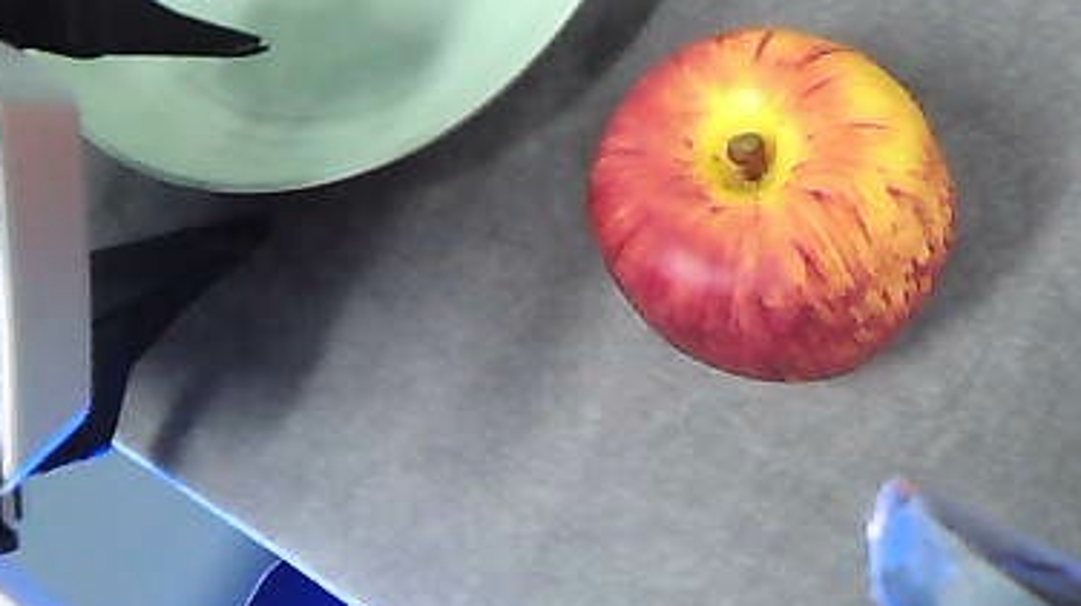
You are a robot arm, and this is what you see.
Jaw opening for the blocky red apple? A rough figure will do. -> 7 cm
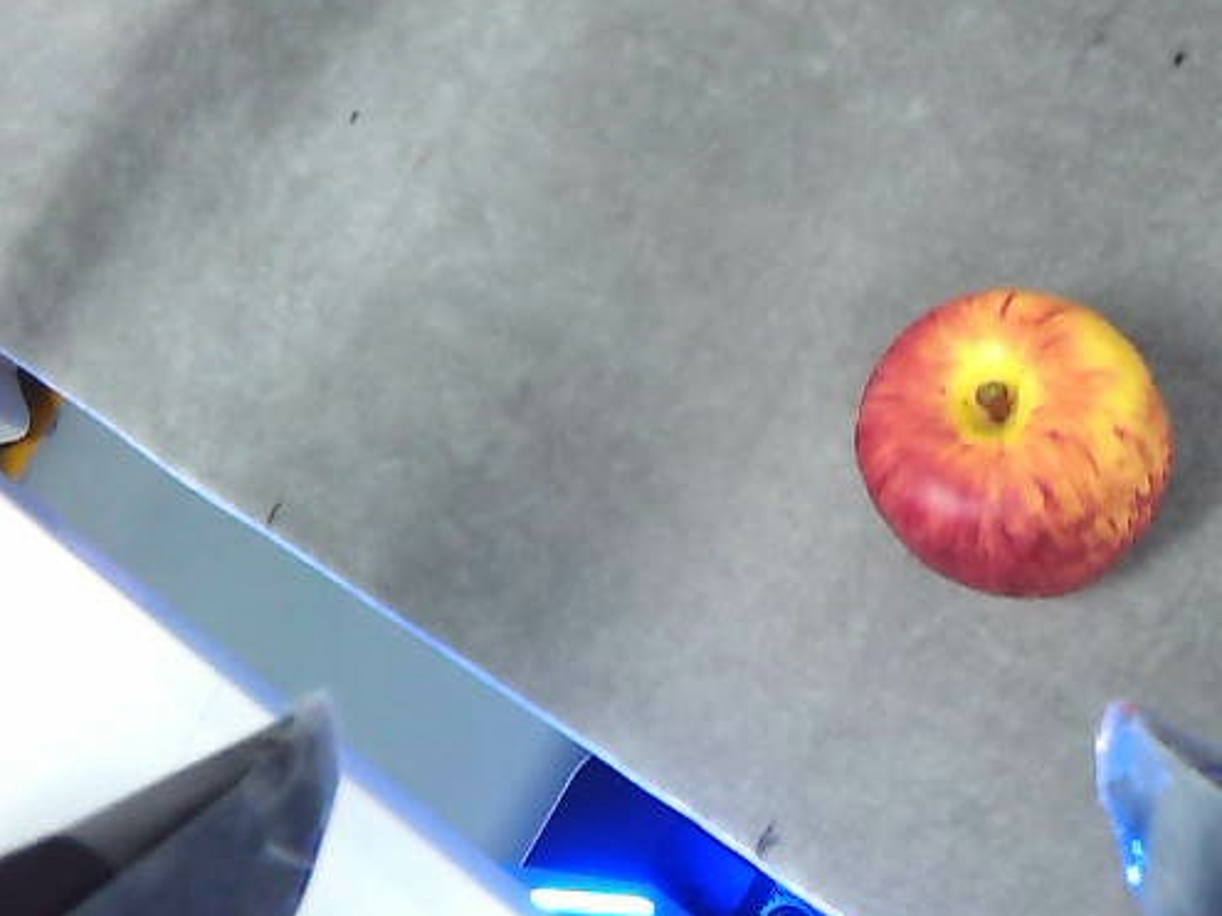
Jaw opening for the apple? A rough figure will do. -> 7 cm
